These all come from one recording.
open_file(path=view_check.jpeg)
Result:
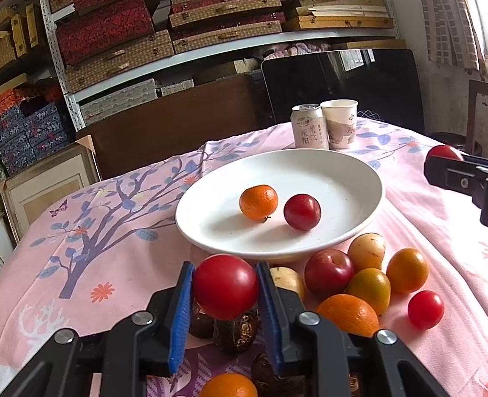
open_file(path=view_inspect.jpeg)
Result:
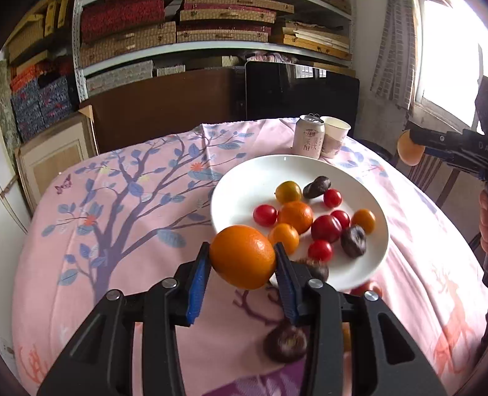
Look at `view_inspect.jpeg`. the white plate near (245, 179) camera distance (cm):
30.1
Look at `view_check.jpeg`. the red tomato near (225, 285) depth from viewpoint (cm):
10.3
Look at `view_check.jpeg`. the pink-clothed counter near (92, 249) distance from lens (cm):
33.7
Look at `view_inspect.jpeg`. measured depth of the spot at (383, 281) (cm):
18.6
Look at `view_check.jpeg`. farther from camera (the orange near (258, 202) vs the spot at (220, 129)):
spot at (220, 129)
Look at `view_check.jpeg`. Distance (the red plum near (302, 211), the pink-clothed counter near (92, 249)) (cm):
30.2
